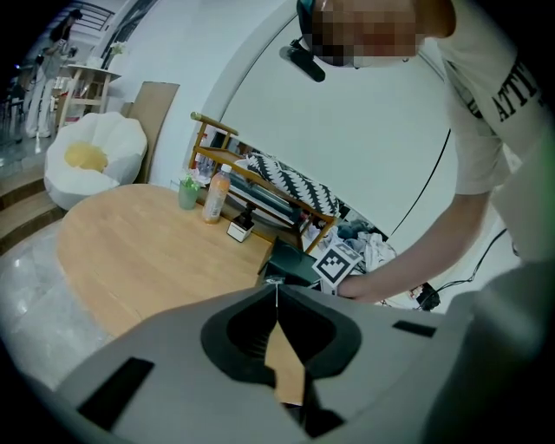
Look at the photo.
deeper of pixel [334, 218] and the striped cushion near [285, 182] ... pixel [334, 218]
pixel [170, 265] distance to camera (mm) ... 268
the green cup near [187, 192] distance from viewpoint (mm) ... 409
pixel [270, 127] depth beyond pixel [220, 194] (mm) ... 425
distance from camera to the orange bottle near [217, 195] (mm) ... 403
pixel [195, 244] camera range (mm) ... 362
